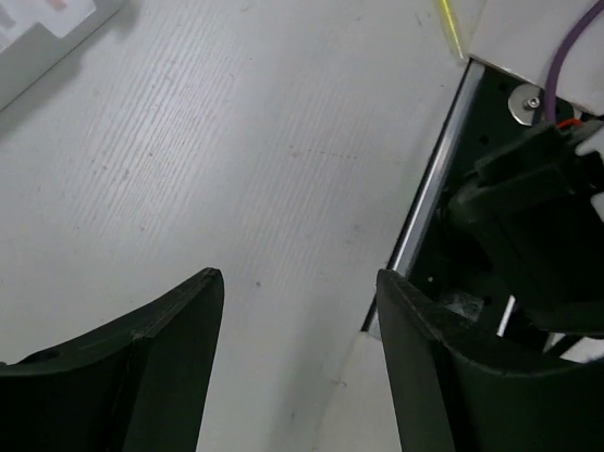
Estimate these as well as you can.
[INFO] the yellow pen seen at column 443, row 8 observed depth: 28.8 cm
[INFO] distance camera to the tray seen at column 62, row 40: 26.1 cm
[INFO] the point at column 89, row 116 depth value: 27.3 cm
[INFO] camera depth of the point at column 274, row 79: 28.2 cm
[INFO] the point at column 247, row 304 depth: 27.2 cm
